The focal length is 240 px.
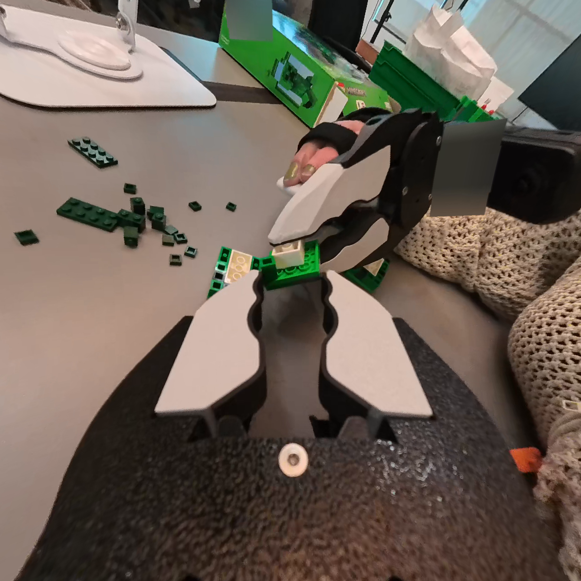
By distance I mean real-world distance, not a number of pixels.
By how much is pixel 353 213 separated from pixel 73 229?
7.59 inches

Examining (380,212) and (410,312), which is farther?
(410,312)

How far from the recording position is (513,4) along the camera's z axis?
2605 millimetres

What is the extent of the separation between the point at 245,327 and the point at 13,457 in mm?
111

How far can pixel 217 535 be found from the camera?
0.132 feet

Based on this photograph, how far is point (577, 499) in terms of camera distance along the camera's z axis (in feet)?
0.495

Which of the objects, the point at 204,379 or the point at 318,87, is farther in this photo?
the point at 318,87

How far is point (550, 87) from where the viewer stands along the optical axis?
186.3 cm

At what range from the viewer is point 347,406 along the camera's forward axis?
0.069 metres

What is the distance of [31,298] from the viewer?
0.130 meters

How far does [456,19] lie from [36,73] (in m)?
0.660

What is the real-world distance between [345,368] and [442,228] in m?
0.283

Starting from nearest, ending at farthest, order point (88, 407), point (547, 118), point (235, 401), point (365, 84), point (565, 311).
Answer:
point (235, 401)
point (88, 407)
point (565, 311)
point (365, 84)
point (547, 118)

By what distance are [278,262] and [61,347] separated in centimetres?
11.9

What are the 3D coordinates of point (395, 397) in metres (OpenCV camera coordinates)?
(0.028, 0.029, 0.066)

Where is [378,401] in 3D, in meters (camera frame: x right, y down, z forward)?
(0.023, 0.029, 0.065)

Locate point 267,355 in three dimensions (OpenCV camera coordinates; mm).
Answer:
(-16, 45, 169)

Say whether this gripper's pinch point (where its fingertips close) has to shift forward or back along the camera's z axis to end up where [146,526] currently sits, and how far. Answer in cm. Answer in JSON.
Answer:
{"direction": "back", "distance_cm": 10.3}

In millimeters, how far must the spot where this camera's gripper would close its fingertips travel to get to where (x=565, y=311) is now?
242

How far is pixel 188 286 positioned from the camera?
0.172m

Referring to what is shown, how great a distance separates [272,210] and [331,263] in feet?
0.436

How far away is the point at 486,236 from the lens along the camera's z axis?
0.297 metres

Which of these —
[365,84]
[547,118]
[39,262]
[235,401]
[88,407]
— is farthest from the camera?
[547,118]

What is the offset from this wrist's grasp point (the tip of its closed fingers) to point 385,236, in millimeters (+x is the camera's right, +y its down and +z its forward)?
(71, -32, 40)

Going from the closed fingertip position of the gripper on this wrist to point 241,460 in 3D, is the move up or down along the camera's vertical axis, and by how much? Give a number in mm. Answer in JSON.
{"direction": "down", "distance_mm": 43}

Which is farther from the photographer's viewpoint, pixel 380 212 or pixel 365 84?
pixel 365 84

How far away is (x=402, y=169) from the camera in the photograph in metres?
0.159
